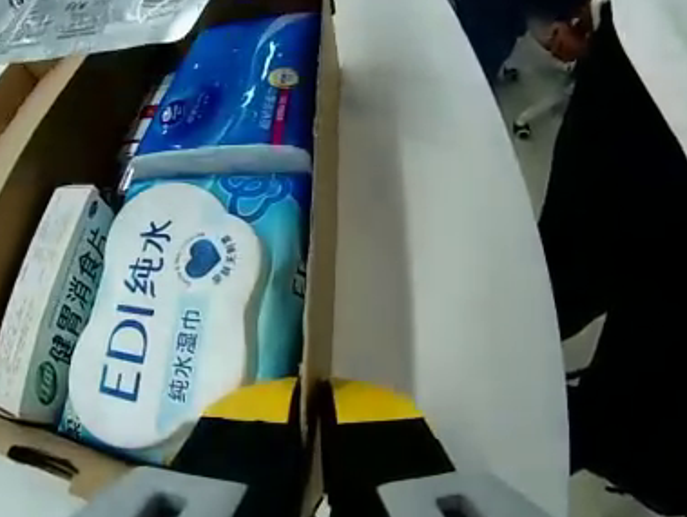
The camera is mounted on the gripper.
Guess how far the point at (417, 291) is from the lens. 7.6 inches
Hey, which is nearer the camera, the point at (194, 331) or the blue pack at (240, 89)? The point at (194, 331)
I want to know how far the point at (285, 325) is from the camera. 5.5 inches
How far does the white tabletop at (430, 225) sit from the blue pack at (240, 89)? 5.0 inches
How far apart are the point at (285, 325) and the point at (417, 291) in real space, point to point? 3.1 inches
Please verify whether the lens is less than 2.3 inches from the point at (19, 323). No
